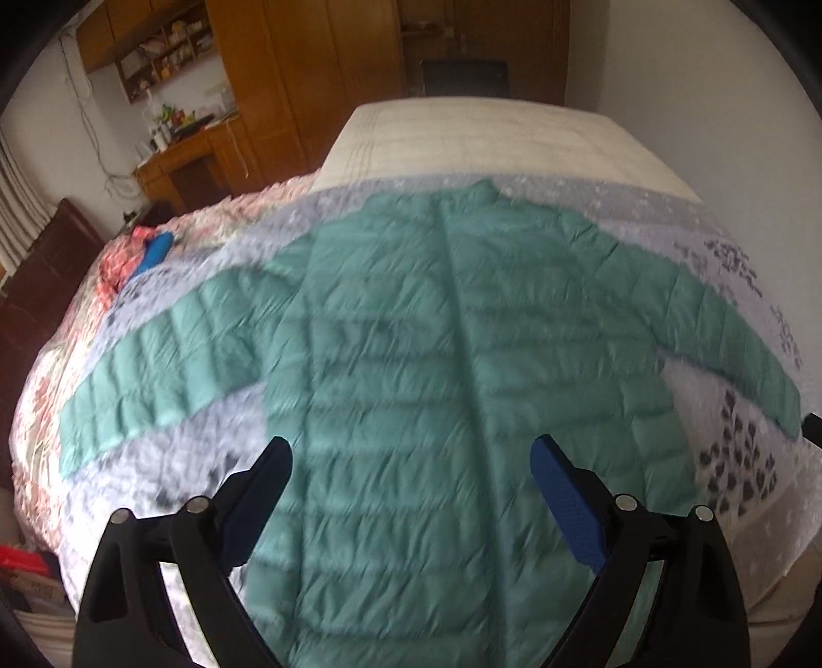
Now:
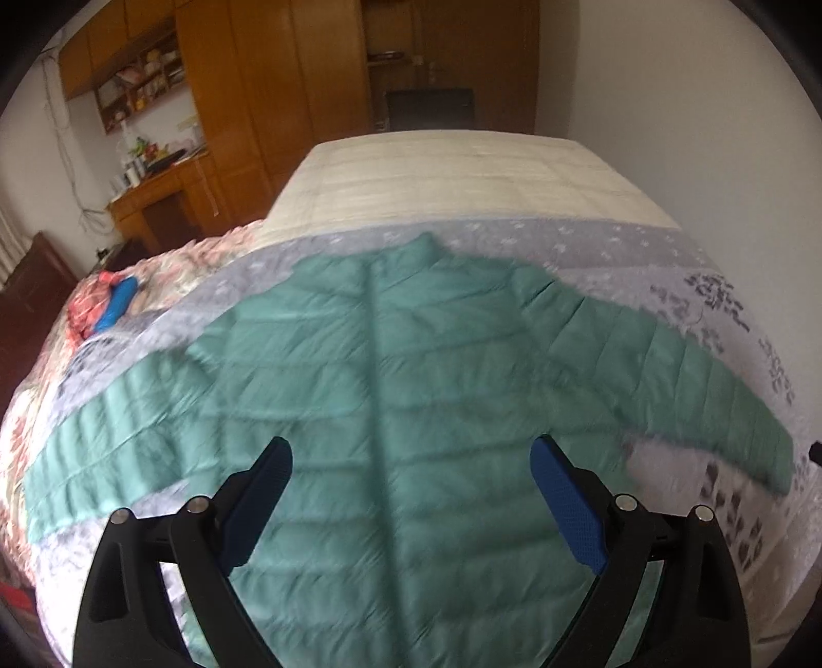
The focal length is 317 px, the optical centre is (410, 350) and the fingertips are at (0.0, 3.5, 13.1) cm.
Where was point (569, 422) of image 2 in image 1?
[614, 331]
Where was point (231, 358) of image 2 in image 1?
[314, 270]
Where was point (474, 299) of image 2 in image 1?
[530, 232]
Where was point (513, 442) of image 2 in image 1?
[572, 338]
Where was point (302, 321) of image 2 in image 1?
[381, 242]
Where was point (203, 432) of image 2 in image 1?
[288, 331]
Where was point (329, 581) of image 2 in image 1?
[419, 458]
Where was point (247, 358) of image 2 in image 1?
[330, 270]
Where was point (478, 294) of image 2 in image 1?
[533, 229]
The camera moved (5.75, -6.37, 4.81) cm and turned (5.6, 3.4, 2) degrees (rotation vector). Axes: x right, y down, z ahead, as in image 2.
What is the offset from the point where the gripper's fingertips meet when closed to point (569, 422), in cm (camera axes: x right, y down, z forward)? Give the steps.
Same point in image 1: (614, 331)
Lens distortion: too large to triangulate
Depth ≈ 25.2 cm
Right of the camera ≈ 14.2 cm
Down from the camera ≈ 6.5 cm
From the fingertips = (right, down, depth) - fingertips = (14.2, 6.5, 25.2) - (0.0, 3.5, 13.1) = (14.2, 3.0, 12.1) cm
Would the fingertips close on that exact spot? no
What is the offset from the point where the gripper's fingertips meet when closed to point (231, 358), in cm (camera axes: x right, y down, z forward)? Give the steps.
Same point in image 1: (314, 270)
Lens distortion: too large to triangulate
Depth ≈ 30.7 cm
Right of the camera ≈ -19.6 cm
Down from the camera ≈ 0.9 cm
From the fingertips = (right, down, depth) - fingertips = (-19.6, 0.9, 30.7) - (0.0, 3.5, 13.1) = (-19.6, -2.6, 17.6) cm
Would the fingertips close on that exact spot? no
